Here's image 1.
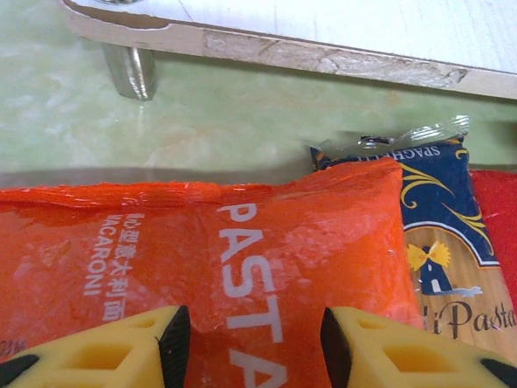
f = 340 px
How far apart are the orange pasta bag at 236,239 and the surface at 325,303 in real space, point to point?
I'd say 3.6 centimeters.
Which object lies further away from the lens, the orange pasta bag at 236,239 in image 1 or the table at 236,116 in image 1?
I'd go with the table.
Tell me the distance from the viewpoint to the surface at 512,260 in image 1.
17.0 centimeters, roughly.
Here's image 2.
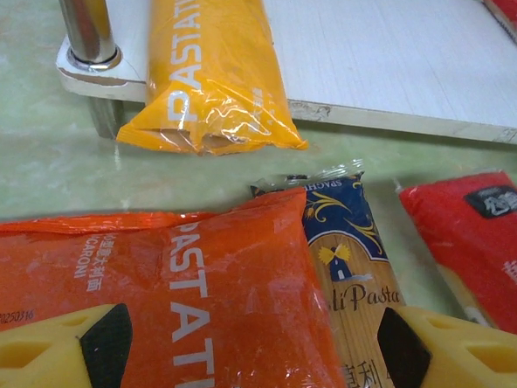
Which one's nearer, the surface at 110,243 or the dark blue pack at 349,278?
The surface at 110,243 is nearer.
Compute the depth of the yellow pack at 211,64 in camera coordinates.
That's 17.0 centimeters.
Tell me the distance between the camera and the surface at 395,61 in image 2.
I'd estimate 27.0 centimeters.
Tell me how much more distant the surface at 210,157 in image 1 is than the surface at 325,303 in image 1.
Roughly 7.6 centimeters farther from the camera.
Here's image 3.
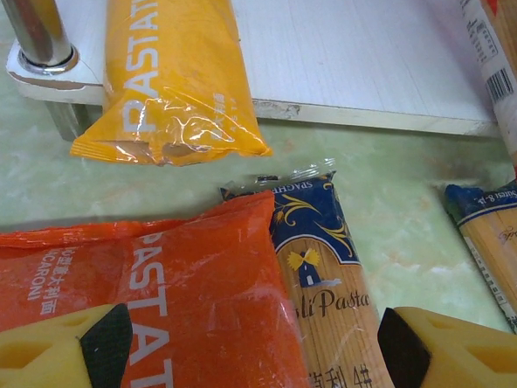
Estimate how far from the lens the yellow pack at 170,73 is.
It's roughly 16.0 centimeters from the lens.
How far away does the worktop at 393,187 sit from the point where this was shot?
Its depth is about 28.6 centimeters.
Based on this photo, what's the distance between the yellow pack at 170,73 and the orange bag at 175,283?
roughly 9.7 centimeters
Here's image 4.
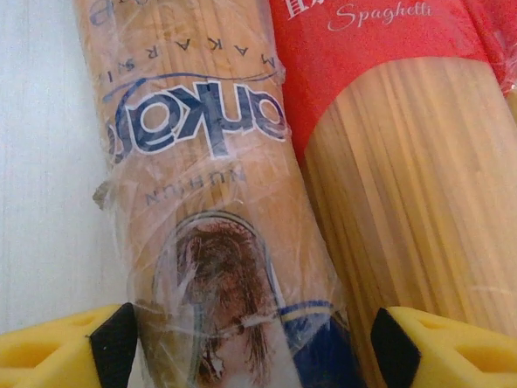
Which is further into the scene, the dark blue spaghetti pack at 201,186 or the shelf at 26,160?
Looks like the shelf.
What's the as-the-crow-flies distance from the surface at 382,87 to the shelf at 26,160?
It's about 12.4 centimeters.
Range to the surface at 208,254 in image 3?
Around 16.4 centimeters.
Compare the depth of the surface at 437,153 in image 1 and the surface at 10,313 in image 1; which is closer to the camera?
The surface at 10,313 in image 1, I think.
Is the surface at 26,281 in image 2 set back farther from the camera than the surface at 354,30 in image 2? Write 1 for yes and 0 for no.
0
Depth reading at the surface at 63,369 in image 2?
Roughly 6.3 centimeters from the viewpoint.
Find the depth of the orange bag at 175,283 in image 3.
It's 15.0 centimeters away.
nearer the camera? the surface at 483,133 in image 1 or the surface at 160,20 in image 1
The surface at 160,20 in image 1 is closer.
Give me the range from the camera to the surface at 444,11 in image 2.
Looks like 33.8 centimeters.
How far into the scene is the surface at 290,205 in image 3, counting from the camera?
Roughly 21.6 centimeters from the viewpoint.
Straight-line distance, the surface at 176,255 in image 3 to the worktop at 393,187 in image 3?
roughly 19.9 centimeters
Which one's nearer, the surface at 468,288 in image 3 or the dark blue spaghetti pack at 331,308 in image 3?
Closer: the dark blue spaghetti pack at 331,308 in image 3
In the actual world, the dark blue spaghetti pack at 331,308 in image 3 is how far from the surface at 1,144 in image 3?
My estimate is 24.1 centimeters.
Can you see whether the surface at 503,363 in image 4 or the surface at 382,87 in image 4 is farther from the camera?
The surface at 382,87 in image 4 is more distant.
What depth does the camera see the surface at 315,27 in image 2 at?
About 27.5 centimeters from the camera.
